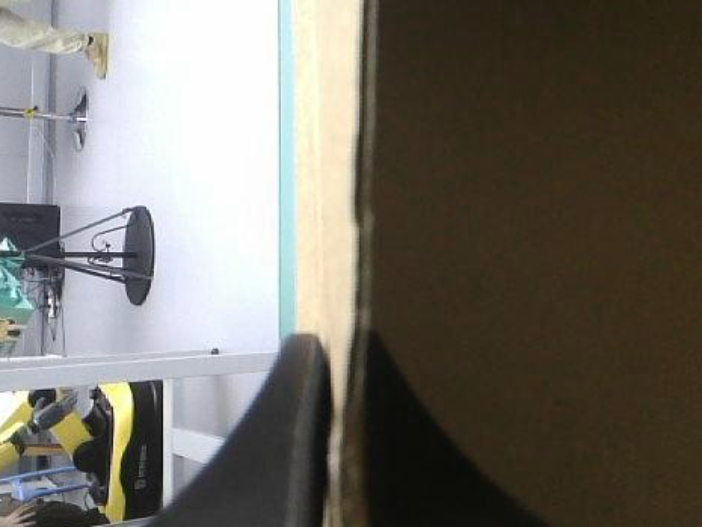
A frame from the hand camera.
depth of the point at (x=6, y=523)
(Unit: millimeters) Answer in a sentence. The range from the camera to the point at (x=6, y=523) is 2196 mm.
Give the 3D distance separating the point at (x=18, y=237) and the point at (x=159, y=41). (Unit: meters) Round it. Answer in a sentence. The point at (x=18, y=237) and the point at (x=159, y=41) are 1.28 m apart.
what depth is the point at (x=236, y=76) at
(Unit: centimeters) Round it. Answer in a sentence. The distance between the lens and the point at (x=236, y=76) is 233 cm.
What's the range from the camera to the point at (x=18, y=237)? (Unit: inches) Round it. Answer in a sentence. Measured from the camera, the point at (x=18, y=237) is 139 in away.
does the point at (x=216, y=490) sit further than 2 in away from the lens Yes.
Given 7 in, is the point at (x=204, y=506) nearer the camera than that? Yes.
